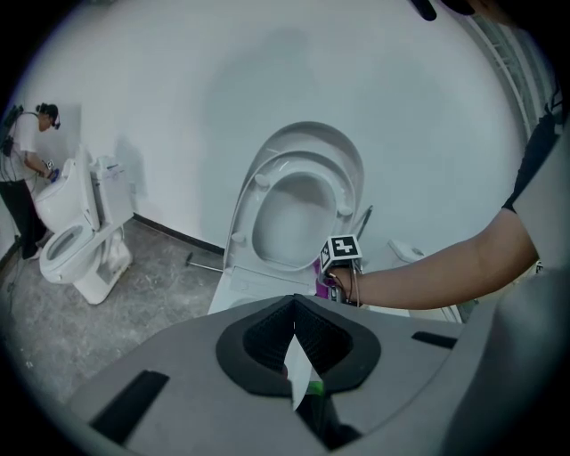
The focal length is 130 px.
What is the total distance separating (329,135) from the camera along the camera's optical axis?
341 millimetres

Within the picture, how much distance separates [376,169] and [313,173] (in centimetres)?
51.6

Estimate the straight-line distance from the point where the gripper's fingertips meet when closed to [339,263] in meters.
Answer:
0.211

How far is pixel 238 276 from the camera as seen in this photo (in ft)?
1.543

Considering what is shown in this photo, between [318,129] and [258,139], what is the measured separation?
38.9 centimetres

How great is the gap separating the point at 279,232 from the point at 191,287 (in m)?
0.779

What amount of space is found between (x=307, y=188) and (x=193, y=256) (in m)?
1.036

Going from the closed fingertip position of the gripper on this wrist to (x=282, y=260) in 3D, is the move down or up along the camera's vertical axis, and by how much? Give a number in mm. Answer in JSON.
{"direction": "down", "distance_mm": 80}

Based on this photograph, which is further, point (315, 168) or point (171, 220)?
point (171, 220)

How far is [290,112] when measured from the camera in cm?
51.6

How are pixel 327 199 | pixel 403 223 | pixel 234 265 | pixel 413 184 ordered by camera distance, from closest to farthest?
pixel 327 199 → pixel 234 265 → pixel 413 184 → pixel 403 223

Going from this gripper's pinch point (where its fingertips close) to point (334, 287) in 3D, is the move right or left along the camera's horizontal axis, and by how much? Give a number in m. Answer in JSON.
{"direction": "right", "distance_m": 0.098}

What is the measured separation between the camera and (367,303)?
0.252 meters

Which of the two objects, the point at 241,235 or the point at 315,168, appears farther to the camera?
the point at 241,235

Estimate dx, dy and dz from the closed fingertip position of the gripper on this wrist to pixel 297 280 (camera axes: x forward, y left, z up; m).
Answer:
(0.417, -0.019, -0.160)

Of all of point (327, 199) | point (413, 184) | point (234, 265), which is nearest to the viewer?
point (327, 199)

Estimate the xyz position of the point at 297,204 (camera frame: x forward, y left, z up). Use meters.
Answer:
(0.437, -0.022, 0.076)

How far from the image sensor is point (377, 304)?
0.778 feet

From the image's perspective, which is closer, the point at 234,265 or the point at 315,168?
the point at 315,168

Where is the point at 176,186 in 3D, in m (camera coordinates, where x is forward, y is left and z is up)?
(0.735, 0.775, 0.278)

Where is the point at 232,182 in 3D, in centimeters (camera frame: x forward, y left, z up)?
(71.7, 33.4, 26.1)

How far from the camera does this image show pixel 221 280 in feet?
1.430

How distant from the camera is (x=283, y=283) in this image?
512 millimetres

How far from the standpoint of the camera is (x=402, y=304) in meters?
0.199

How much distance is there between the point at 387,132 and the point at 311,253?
0.714 m

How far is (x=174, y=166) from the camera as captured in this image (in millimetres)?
667

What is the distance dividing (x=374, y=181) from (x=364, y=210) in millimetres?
182
